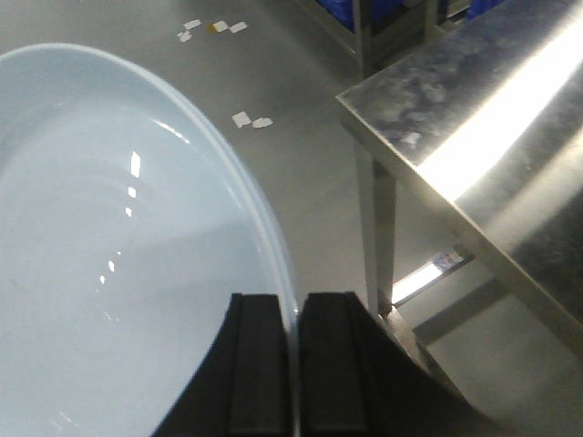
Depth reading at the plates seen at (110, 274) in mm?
That's 186 mm.

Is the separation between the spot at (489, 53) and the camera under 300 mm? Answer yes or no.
No

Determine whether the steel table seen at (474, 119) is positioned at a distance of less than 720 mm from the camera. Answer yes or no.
Yes

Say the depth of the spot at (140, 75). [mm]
That's 146 mm.

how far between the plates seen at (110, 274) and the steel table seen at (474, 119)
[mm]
339 mm or so.

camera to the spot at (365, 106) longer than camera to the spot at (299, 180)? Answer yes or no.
No

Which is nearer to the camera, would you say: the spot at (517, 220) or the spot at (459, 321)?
The spot at (517, 220), it seems.

